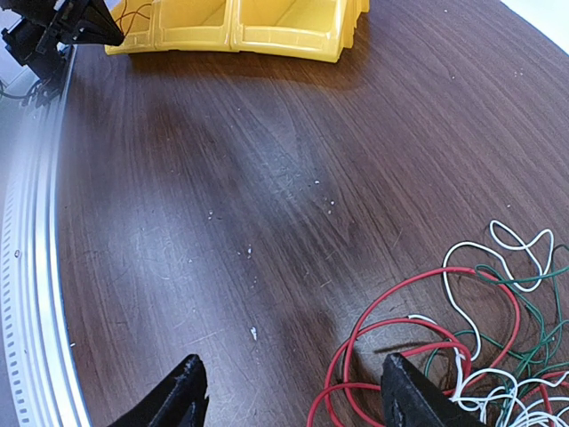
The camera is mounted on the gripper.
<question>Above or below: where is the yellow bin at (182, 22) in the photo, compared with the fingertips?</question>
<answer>above</answer>
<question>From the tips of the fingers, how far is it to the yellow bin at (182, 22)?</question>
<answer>42.5 centimeters</answer>
